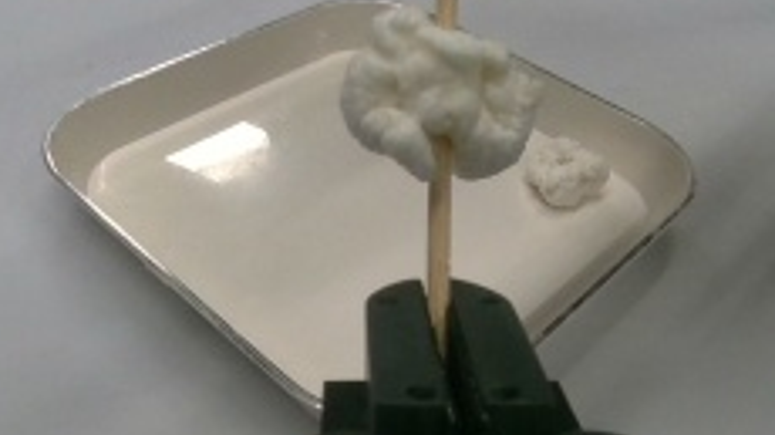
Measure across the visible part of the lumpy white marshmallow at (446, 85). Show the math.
True span ≈ 2.0 cm
Edges: (405, 167), (470, 38)
Apparent span = √((470 − 405)² + (167 − 38)²) = 144 px
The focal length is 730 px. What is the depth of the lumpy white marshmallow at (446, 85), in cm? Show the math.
Depth = focal length × true span ÷ apparent span = 730 × 2.0 ÷ 144 = 10.1 cm
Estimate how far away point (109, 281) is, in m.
0.192
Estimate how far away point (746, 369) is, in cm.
18.7
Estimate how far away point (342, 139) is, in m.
0.238
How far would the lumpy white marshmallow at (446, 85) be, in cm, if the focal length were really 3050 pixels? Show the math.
Depth = focal length × true span ÷ apparent span = 3050 × 2.0 ÷ 144 = 42.4 cm
